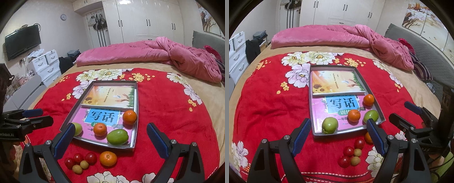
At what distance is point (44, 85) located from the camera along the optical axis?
1.05m

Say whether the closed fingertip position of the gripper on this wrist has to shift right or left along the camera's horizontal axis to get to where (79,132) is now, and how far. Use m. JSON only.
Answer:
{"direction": "left", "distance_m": 0.096}

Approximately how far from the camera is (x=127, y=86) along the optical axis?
39.3cm

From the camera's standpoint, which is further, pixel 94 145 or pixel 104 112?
pixel 104 112

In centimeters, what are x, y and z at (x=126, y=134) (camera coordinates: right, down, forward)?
(3.6, 8.7, 19.2)

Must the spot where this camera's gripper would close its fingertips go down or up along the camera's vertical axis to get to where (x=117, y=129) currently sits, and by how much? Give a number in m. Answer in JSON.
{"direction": "down", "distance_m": 0.041}

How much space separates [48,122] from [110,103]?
23.0cm

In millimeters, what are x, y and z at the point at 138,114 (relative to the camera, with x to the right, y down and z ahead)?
(77, 46, 240)

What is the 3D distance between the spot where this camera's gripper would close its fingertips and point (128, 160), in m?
0.13

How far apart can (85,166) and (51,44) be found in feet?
7.54

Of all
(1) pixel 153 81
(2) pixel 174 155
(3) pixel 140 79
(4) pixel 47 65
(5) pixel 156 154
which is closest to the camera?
(2) pixel 174 155

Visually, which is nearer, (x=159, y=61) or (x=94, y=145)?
(x=94, y=145)

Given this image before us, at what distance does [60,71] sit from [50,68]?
0.25m

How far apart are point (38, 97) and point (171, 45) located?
1.20 meters

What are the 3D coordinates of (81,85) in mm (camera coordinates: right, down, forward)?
(-173, -75, 468)

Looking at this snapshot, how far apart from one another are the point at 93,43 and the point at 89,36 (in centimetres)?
33.5

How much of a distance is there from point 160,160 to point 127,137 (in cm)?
10.7

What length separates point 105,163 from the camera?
0.517ft

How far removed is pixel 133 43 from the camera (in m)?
1.00

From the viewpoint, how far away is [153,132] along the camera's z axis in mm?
88

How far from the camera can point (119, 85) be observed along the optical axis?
16.27 inches

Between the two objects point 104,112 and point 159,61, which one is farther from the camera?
point 159,61

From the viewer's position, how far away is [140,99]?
1.056 feet

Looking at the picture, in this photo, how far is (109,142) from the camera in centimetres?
19.2

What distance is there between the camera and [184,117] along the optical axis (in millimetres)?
210

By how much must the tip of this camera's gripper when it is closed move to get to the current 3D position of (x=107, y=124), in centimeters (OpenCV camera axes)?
(-1.6, 4.5, 13.3)

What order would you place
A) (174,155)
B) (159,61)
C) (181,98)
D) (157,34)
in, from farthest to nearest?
(157,34) > (159,61) > (181,98) > (174,155)
